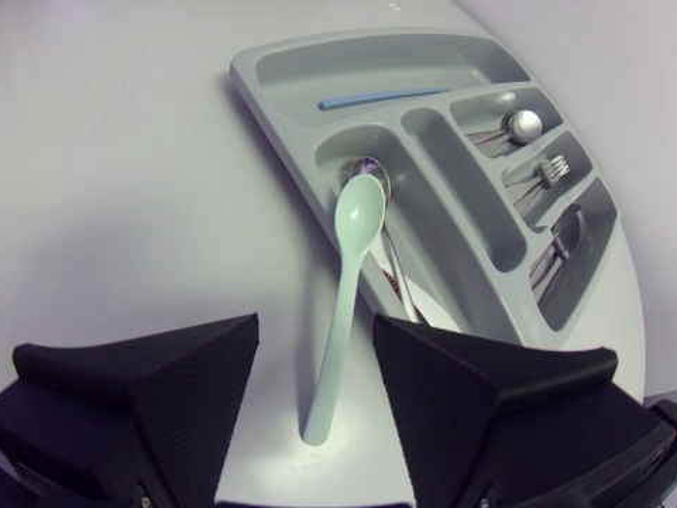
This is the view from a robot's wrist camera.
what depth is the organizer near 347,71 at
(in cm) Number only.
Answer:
24.3
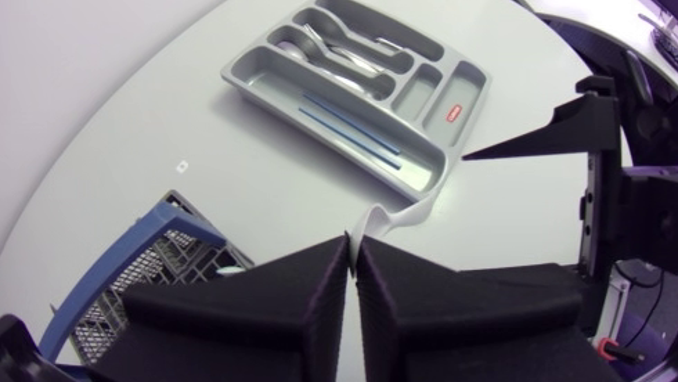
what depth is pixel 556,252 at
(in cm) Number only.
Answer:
38.5
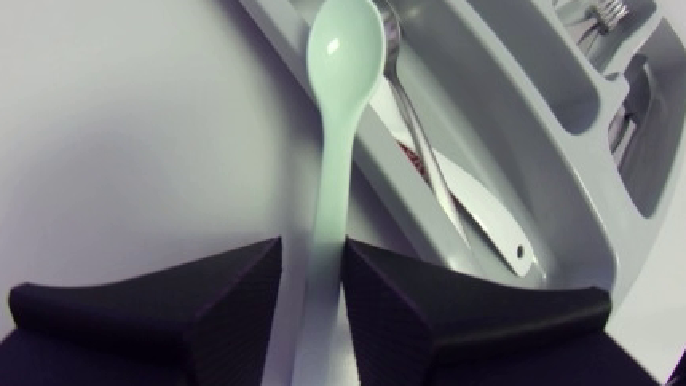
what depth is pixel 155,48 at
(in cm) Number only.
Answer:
13.0
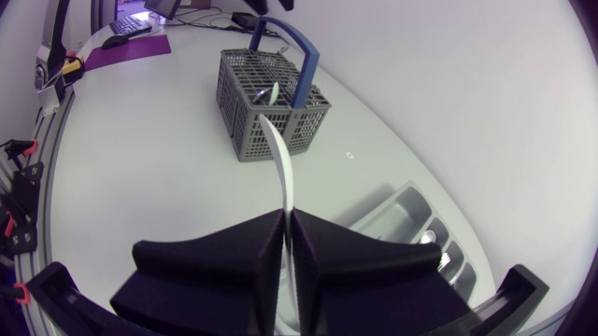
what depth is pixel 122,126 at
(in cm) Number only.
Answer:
32.7
